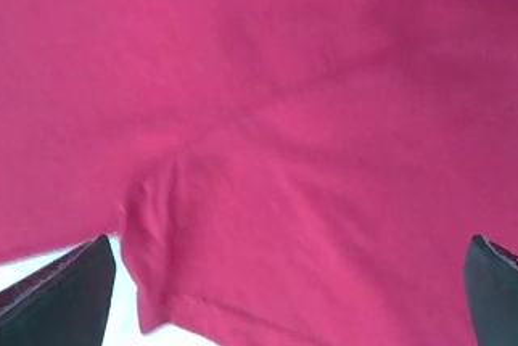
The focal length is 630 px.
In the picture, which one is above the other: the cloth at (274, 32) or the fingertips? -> the cloth at (274, 32)
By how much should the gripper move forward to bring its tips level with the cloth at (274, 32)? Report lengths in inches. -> ~4.8 in
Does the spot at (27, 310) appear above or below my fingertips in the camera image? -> below
